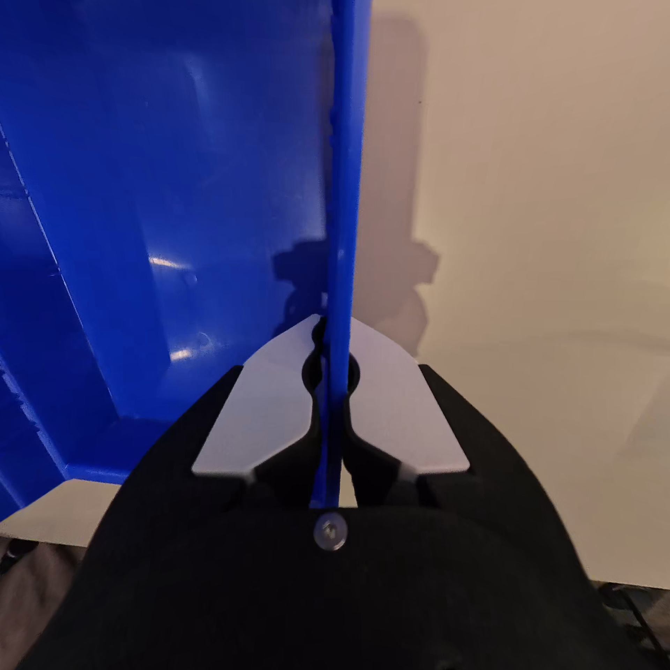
- What's the extra depth of point [101, 242] beyond point [598, 17]? Give it in meters. A rough figure will do. Tell me briefly.
- 0.06 m, approximately.
- Is the camera more than 0.06 m away from point [599, 9]?
- Yes
- What depth does the camera see point [557, 323] at? Give it in meters. A rough figure will do. Tell me briefly.
- That's 0.17 m.
- How much distance separates the camera from point [344, 170]? Give it in meters. A rough figure will do. Tell me briefly.
- Roughly 0.07 m from the viewpoint.
